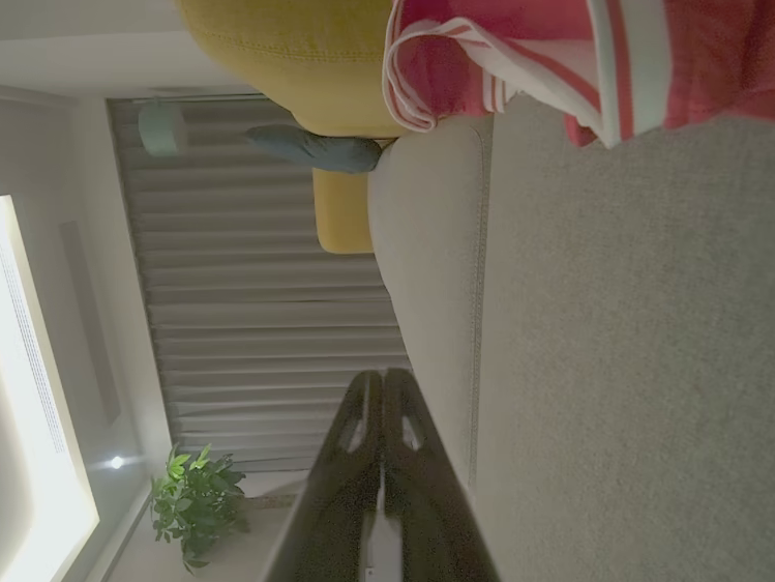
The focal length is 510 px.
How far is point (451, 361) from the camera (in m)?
0.728
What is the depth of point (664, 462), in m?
0.183
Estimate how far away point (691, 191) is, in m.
0.160
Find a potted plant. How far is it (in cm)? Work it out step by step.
Position in the image: (196, 501)
Opposite edges: (195, 453), (201, 567)
Size in the image = √((201 − 195)² + (567 − 453)²) = 114 px
True size ≈ 79.3 cm
Distance from the camera = focal length × true size ÷ size in the image = 510 × 79.3 ÷ 114 = 354.8 cm
